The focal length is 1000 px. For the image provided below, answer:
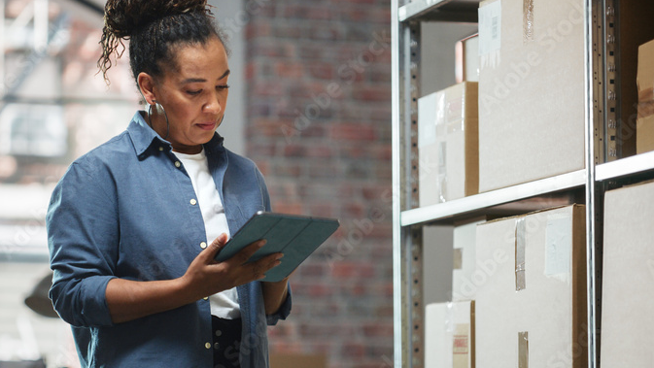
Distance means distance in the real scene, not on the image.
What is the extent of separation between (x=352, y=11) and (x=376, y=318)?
1.41 m

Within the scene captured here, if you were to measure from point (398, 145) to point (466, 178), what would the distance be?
236mm

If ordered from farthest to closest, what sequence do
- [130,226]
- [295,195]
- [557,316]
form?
[295,195]
[557,316]
[130,226]

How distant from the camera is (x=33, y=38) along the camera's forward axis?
7.74m

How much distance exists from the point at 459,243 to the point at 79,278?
95 cm

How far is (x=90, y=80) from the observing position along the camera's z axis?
8.07 meters

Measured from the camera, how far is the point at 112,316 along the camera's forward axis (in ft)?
4.66

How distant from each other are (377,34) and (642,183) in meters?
3.14

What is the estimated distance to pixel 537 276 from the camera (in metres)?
1.82

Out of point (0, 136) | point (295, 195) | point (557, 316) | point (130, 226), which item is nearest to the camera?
point (130, 226)

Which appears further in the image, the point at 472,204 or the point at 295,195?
the point at 295,195

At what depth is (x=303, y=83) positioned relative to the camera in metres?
4.50

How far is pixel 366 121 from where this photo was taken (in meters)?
4.61

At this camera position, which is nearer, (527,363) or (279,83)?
(527,363)

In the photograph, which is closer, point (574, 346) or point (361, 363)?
point (574, 346)

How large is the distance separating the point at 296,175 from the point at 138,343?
9.85 ft

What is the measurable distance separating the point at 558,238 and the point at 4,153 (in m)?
6.96

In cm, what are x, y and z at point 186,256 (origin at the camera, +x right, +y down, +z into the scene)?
(-21, 11, 150)

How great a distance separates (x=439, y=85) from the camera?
192 inches

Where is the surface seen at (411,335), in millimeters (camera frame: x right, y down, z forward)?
(185, 334, 2209)

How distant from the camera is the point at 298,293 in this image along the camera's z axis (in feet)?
14.4

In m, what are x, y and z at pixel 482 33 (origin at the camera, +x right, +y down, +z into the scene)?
(0.31, -0.30, 2.03)

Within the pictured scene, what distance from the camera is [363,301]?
4505mm
